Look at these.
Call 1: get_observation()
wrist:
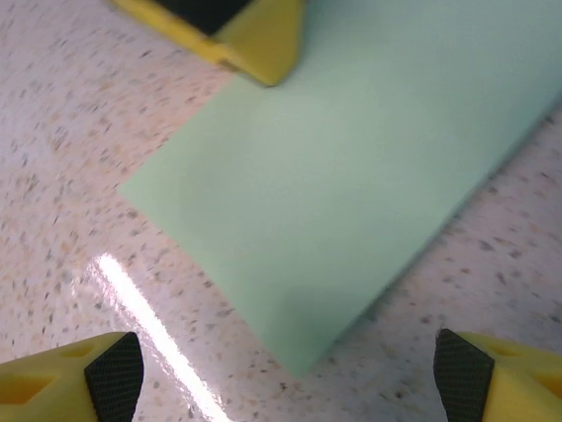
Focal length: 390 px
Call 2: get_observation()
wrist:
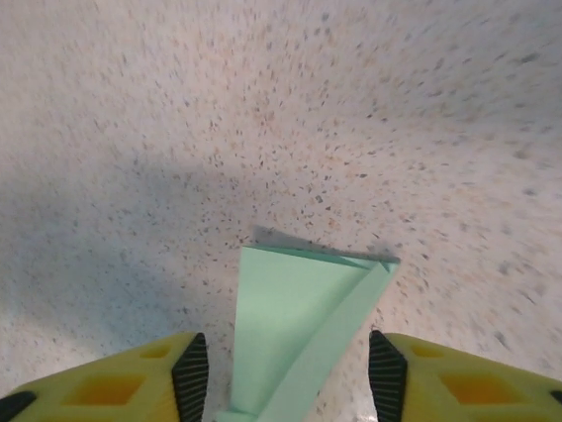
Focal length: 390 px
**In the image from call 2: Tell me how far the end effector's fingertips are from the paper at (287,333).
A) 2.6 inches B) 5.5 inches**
B)

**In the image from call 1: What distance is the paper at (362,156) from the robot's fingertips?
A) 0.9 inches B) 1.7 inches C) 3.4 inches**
C)

